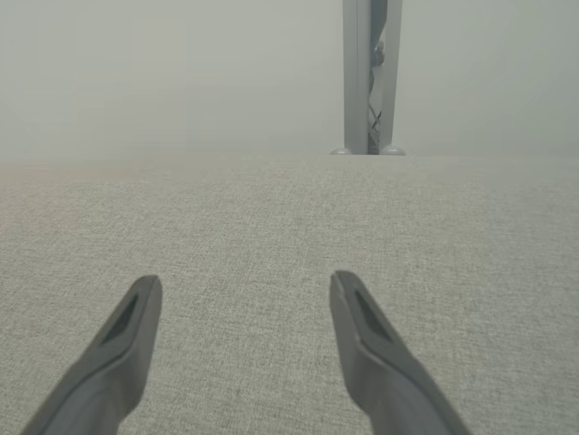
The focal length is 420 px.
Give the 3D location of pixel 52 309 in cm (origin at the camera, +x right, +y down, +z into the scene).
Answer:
(-13.5, 5.2, 22.1)

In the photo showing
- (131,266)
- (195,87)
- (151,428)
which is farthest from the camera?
(195,87)

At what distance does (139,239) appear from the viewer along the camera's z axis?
10.73 inches

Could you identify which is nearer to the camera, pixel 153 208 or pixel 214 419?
pixel 214 419

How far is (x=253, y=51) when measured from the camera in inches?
24.40

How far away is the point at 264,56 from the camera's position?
62.1 cm

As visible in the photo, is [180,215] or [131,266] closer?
[131,266]

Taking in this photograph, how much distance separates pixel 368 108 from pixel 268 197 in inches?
15.27

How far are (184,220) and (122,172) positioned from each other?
137 mm

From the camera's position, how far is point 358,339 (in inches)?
3.32

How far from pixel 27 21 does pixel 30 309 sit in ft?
2.088

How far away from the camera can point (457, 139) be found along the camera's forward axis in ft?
2.100

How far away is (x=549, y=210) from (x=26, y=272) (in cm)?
33.3

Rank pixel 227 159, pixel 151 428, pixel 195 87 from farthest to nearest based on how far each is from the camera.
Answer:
pixel 195 87
pixel 227 159
pixel 151 428

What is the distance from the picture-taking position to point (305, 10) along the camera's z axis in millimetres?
580

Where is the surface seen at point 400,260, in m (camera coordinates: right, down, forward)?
(0.060, 0.024, 0.236)

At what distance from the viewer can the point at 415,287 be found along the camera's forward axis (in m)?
0.218

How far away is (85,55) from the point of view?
0.671 m

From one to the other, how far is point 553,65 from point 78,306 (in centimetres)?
60.5

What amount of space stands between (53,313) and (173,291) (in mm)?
69

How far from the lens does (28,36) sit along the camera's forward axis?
67.1 centimetres

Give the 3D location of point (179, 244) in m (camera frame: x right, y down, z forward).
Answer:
(-0.072, 0.018, 0.265)

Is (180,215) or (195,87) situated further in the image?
(195,87)
